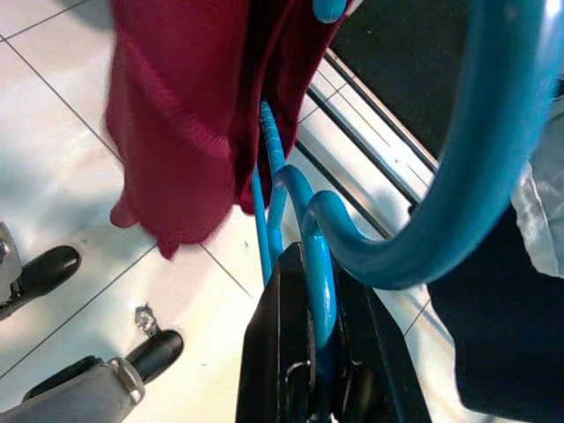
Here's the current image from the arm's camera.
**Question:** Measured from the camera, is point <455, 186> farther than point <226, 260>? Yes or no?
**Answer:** no

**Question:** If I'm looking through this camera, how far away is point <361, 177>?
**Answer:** I'd estimate 88.1 centimeters.

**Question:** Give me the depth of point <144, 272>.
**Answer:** Looks like 69.7 centimeters.

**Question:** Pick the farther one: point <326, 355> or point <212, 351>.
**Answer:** Point <212, 351> is further away.

